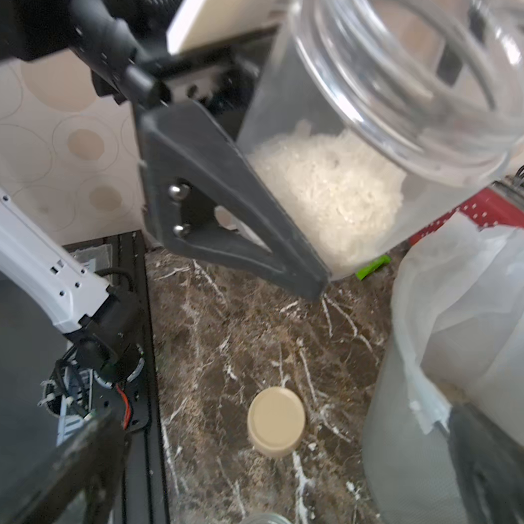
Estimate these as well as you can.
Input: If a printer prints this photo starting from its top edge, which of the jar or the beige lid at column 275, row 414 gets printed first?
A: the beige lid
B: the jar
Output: B
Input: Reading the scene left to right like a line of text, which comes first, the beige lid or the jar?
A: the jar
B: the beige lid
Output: B
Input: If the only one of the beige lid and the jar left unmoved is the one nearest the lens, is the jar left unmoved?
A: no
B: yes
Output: B
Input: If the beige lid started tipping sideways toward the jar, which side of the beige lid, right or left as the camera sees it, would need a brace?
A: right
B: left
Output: A
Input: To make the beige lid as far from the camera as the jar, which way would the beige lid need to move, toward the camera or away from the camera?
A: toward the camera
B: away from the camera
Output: A
